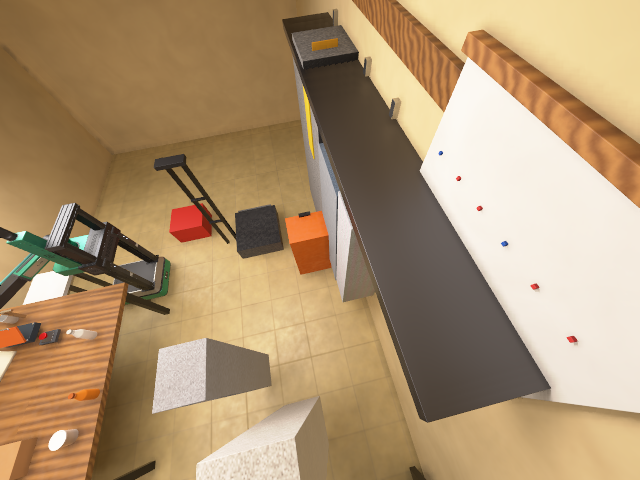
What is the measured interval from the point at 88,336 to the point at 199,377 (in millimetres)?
1576

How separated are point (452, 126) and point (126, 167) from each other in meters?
5.125

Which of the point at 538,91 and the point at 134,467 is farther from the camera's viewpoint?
the point at 134,467

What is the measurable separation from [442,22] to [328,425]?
111.19 inches

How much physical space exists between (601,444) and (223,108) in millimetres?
4957

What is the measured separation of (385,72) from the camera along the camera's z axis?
113.0 cm

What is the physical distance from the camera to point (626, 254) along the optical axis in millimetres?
391

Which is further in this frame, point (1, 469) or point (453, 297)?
point (1, 469)

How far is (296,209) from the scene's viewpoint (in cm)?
344.0

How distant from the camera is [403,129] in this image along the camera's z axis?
1.080 meters

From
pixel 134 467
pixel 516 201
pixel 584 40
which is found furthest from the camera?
pixel 134 467

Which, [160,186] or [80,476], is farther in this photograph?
[160,186]

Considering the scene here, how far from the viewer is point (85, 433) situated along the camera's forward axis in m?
1.620

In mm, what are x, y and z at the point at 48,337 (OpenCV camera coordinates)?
(-2196, 789, 1901)

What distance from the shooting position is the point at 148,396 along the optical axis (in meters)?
2.381

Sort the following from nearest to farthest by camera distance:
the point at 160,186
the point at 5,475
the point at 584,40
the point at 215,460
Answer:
the point at 584,40, the point at 215,460, the point at 5,475, the point at 160,186

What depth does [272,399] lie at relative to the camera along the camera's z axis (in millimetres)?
2313

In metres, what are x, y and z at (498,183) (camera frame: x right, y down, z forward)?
(0.458, -0.145, 0.604)

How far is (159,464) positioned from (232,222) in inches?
102.78

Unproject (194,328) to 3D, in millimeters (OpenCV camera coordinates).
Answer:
(-1434, 1011, 2686)

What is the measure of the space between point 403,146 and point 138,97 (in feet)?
14.535

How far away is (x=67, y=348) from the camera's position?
190.2 centimetres

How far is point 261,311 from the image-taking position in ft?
8.990
